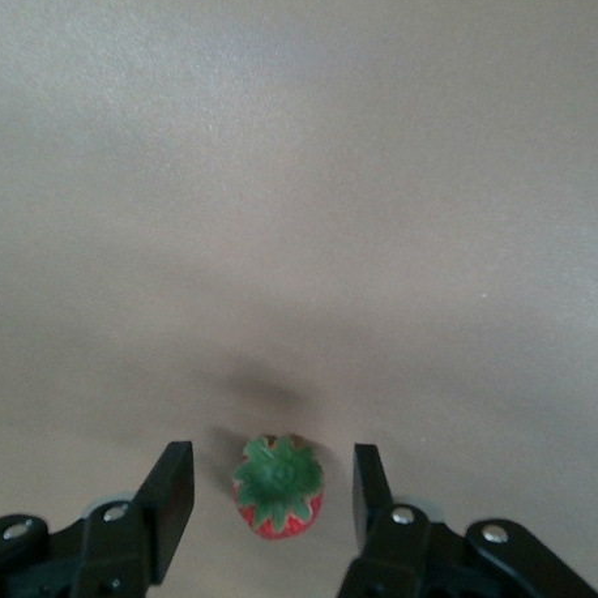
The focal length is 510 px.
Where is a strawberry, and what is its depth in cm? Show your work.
Position in the image: (277, 483)
Opposite edges: (277, 438), (277, 538)
Apparent size = 538 - 438 = 100 px
Actual size: about 3.1 cm
Distance from the camera = focal length * actual size / apparent size = 510 * 3.1 / 100 = 15.8 cm
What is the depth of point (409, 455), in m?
0.181
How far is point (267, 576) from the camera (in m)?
0.189
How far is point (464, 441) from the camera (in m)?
0.180
